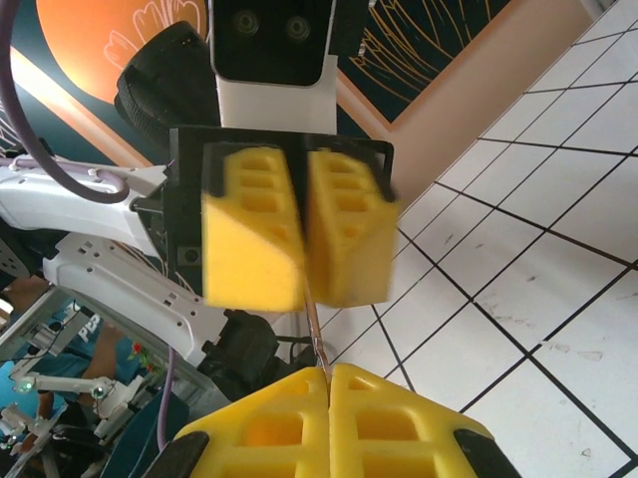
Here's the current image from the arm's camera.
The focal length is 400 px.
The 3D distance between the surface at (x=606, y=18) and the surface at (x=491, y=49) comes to 16 centimeters.
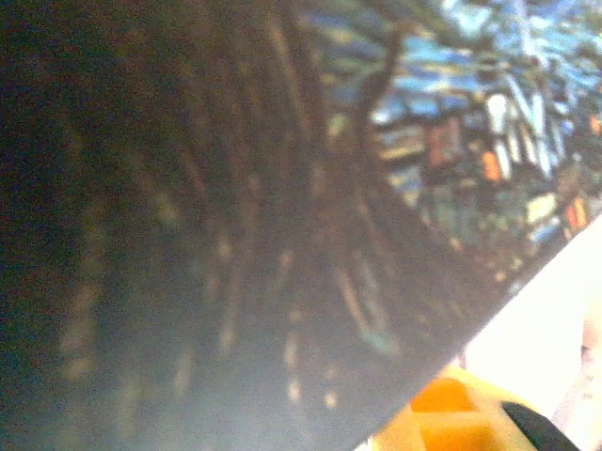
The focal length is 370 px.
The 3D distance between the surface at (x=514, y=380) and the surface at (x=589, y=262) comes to 23 centimeters.
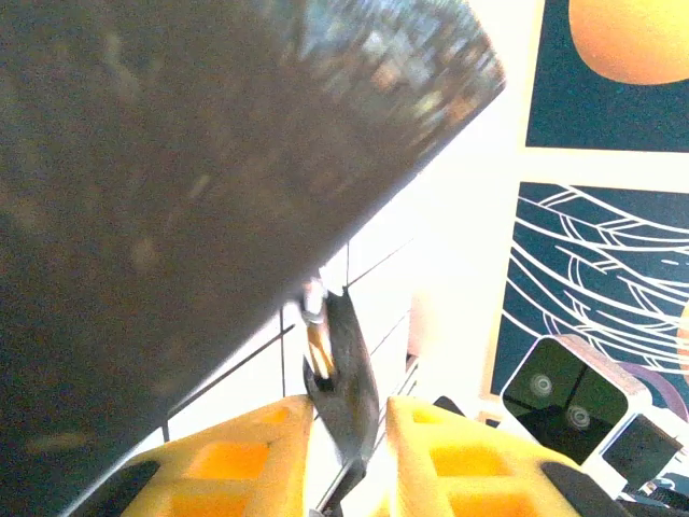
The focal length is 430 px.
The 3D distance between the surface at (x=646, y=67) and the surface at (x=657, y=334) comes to 30 centimeters.
